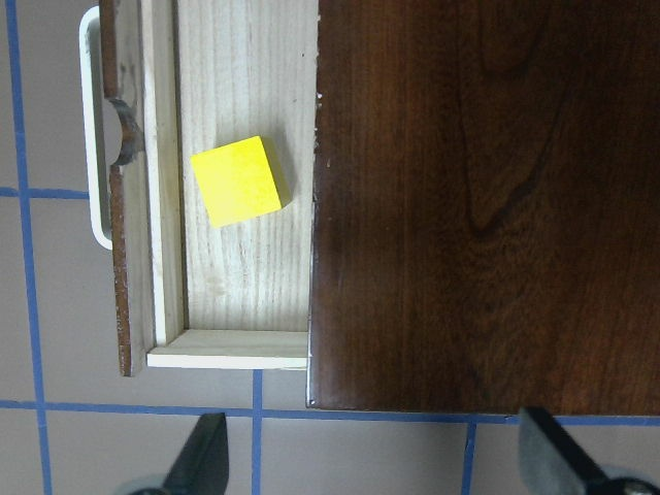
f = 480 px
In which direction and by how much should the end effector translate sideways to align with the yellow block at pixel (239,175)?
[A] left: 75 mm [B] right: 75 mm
A

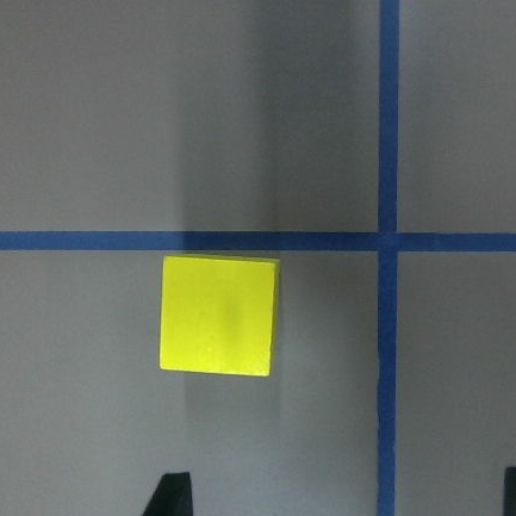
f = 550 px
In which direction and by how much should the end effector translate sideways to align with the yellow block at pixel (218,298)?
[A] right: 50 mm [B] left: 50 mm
B

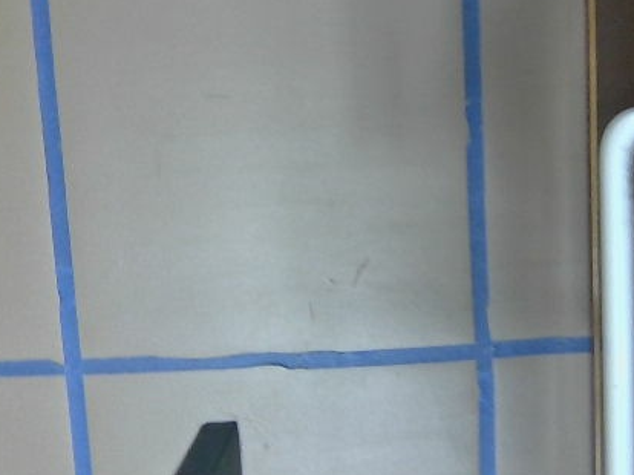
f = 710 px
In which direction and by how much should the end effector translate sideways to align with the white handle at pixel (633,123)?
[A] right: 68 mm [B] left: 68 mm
A

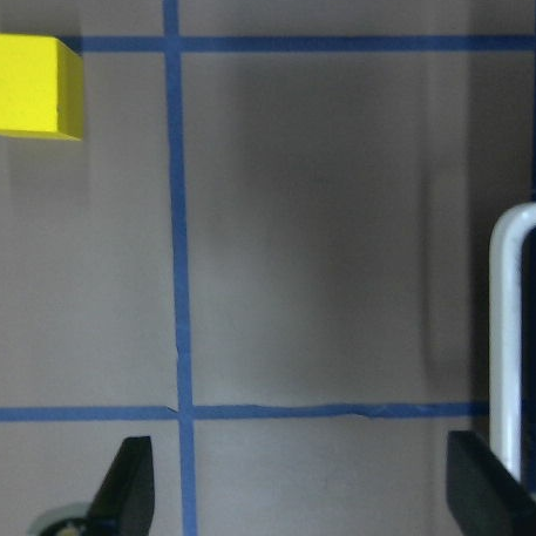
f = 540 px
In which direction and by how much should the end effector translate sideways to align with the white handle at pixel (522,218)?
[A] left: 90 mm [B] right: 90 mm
B

